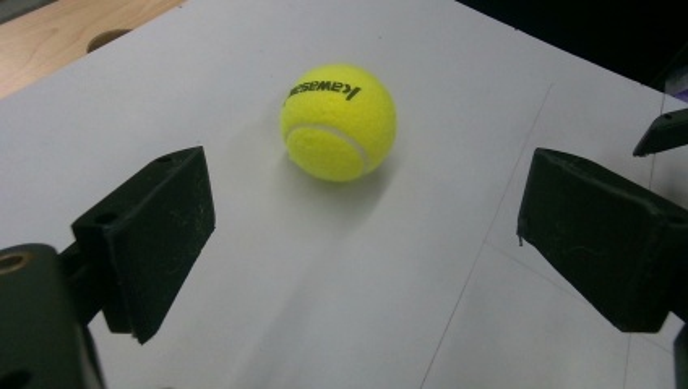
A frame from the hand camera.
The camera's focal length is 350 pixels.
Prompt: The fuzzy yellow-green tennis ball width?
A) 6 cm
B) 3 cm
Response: A)

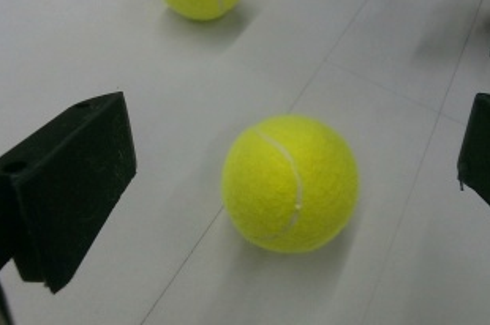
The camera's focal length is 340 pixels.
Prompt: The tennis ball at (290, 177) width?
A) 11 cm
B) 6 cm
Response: B)

